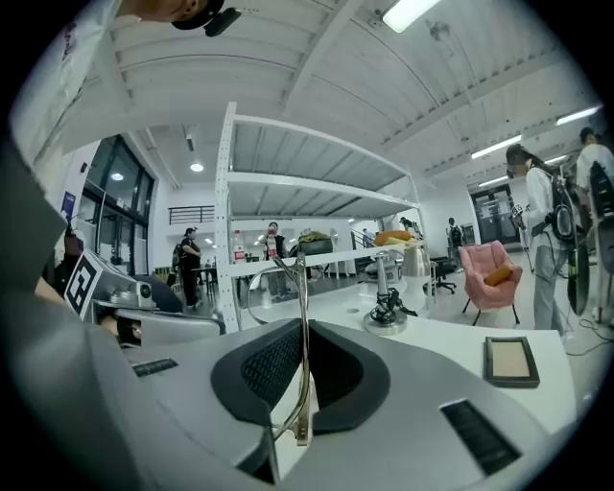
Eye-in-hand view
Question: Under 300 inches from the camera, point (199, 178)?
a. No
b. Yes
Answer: b

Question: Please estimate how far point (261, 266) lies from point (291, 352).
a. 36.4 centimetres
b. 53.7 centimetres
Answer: b

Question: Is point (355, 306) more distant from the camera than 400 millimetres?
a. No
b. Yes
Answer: b

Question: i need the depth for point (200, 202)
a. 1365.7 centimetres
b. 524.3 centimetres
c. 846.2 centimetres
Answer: b

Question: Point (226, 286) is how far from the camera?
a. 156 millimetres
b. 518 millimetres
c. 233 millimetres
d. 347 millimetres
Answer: b

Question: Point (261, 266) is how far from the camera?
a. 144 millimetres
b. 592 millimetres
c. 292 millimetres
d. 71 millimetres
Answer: b

